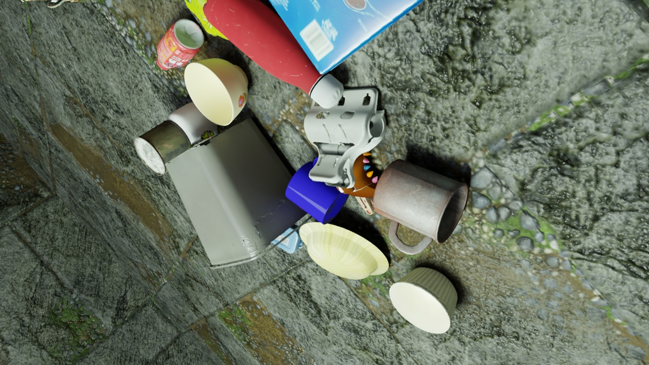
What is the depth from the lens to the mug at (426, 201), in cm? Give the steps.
Edges: (374, 192), (457, 224)
Actual span parallel to the image plane: about 12.5 cm
Span in the image = sqrt((457 - 374)^2 + (224 - 192)^2) = 89 px
Focal length: about 470 px
Distance = focal length * actual span / span in the image = 470 * 12.5 / 89 = 66.0 cm
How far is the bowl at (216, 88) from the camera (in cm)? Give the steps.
Edges: (218, 58), (218, 125)
Actual span parallel to the image plane: about 11.7 cm
Span in the image = 125 - 58 = 67 px
Distance = focal length * actual span / span in the image = 470 * 11.7 / 67 = 82.1 cm
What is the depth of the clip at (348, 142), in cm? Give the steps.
Edges: (347, 89), (347, 188)
Actual span parallel to the image plane: about 14.8 cm
Span in the image = 188 - 89 = 99 px
Distance = focal length * actual span / span in the image = 470 * 14.8 / 99 = 70.3 cm
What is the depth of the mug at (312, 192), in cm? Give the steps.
Edges: (293, 175), (340, 210)
Actual span parallel to the image plane: about 10.3 cm
Span in the image = sqrt((340 - 293)^2 + (210 - 175)^2) = 59 px
Distance = focal length * actual span / span in the image = 470 * 10.3 / 59 = 82.1 cm
